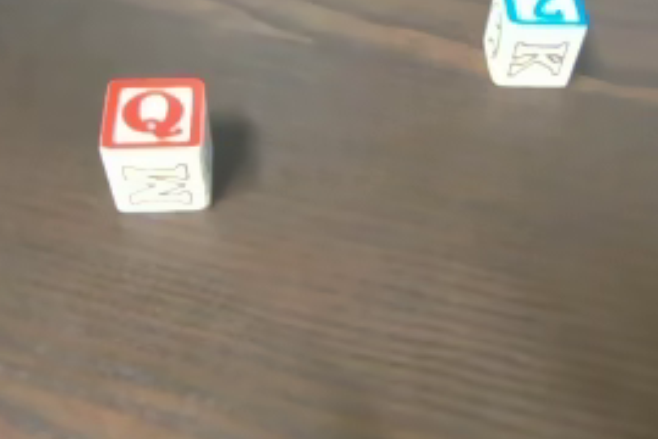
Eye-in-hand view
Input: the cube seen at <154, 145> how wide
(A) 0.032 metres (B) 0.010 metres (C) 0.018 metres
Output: (A)
